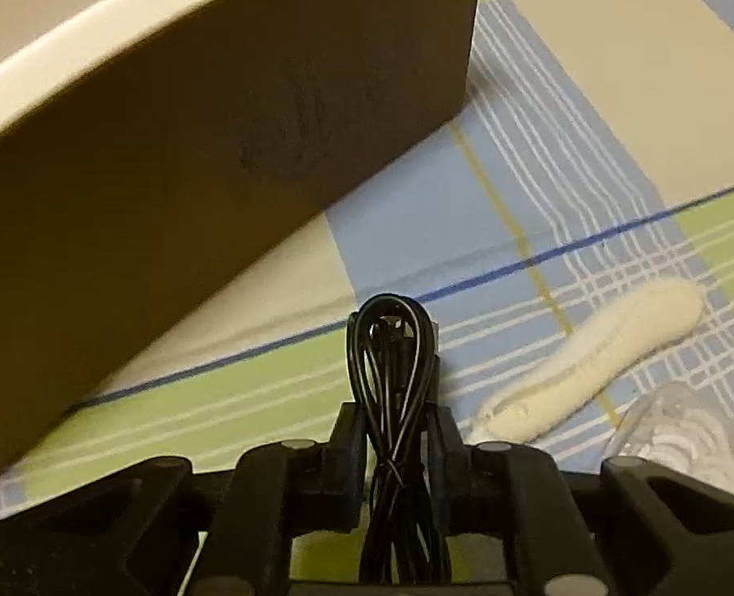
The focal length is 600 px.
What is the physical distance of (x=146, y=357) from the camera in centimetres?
22.0

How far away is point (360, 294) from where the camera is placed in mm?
231

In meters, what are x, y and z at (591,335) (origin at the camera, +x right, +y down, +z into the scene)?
(0.079, 0.014, 0.203)

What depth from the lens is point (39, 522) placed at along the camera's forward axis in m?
0.073

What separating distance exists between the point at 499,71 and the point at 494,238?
107 millimetres

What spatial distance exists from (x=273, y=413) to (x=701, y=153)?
0.769 ft

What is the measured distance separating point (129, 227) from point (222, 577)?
132 millimetres

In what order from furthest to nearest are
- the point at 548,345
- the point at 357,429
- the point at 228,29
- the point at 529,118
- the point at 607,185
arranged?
1. the point at 529,118
2. the point at 607,185
3. the point at 548,345
4. the point at 228,29
5. the point at 357,429

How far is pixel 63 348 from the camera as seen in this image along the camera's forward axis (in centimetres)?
18.3

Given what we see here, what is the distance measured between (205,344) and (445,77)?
0.484ft

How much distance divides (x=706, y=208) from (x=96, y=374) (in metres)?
0.268

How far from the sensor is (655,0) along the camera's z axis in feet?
1.079

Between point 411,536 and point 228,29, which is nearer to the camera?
point 411,536

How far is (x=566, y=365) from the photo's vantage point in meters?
0.199

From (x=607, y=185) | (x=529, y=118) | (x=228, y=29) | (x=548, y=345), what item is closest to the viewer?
(x=228, y=29)

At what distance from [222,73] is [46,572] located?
136 millimetres

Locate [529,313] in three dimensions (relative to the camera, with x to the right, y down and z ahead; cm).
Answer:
(6.1, 0.6, 22.3)

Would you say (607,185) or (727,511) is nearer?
(727,511)

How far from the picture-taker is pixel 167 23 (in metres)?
0.133

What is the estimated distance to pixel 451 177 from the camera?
10.13 inches

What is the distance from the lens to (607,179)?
0.837ft

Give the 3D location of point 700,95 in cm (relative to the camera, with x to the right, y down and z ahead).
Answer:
(18.3, -11.1, 28.4)

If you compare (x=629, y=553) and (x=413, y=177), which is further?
(x=413, y=177)
